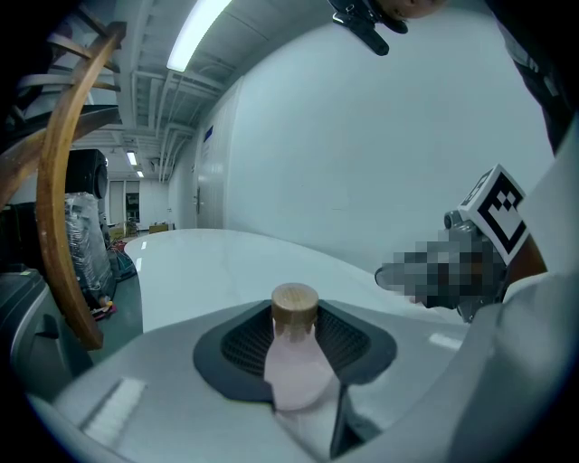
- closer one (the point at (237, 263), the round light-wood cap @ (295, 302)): the round light-wood cap @ (295, 302)
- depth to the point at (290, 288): 9.3 centimetres
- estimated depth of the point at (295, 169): 54.9 centimetres
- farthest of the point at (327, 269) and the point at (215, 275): the point at (327, 269)
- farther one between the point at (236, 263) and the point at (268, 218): the point at (268, 218)
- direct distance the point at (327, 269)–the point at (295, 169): 42.1 centimetres
